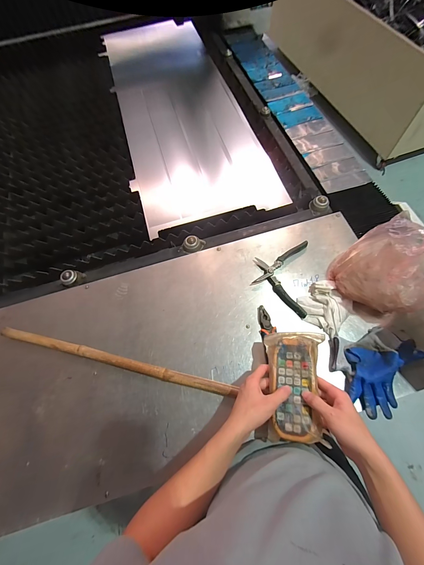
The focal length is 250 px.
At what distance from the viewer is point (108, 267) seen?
77.0 centimetres

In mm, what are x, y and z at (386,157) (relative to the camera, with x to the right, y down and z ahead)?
(1179, -845, 1697)

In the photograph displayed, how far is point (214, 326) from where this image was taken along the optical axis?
0.65 meters

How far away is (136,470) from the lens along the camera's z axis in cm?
53.2

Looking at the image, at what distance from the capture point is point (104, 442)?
21.70 inches

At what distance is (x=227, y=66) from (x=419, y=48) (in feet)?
3.52

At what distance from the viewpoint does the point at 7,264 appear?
2.514 feet

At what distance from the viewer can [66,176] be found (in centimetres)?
88.8

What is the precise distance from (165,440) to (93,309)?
0.38m

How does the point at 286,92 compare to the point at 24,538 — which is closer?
the point at 286,92

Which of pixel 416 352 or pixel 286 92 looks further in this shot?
pixel 286 92

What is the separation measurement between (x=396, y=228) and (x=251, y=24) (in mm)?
1251

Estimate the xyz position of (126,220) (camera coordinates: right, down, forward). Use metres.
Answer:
(-0.274, -0.198, 0.804)

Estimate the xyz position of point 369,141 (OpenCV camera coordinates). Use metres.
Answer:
(1.099, -0.985, 1.755)

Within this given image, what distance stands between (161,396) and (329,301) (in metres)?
0.47

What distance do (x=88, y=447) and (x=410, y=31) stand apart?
7.913ft

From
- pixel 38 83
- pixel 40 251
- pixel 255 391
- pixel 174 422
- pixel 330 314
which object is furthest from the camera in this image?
pixel 38 83

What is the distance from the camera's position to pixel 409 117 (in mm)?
1472

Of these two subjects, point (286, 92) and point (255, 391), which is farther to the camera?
point (286, 92)

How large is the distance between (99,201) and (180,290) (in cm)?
43.2

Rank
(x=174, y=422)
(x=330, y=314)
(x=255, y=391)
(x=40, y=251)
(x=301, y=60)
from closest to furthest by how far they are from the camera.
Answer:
(x=255, y=391) → (x=174, y=422) → (x=330, y=314) → (x=40, y=251) → (x=301, y=60)

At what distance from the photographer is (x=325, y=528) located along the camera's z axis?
27.7 cm

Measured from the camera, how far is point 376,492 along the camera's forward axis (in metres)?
0.38
